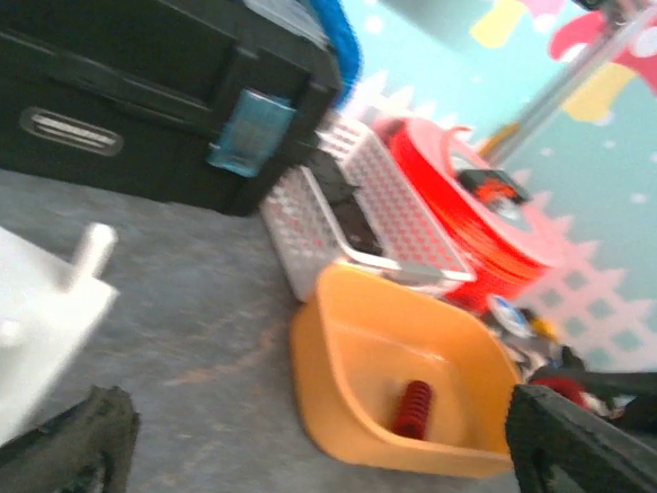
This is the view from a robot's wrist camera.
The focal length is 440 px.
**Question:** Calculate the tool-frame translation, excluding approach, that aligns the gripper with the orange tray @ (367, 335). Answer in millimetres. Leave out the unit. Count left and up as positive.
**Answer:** [-42, -181]

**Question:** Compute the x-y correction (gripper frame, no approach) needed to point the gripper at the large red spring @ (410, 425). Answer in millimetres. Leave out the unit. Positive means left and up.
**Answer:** [-71, -206]

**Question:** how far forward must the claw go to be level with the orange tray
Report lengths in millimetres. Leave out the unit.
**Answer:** 313

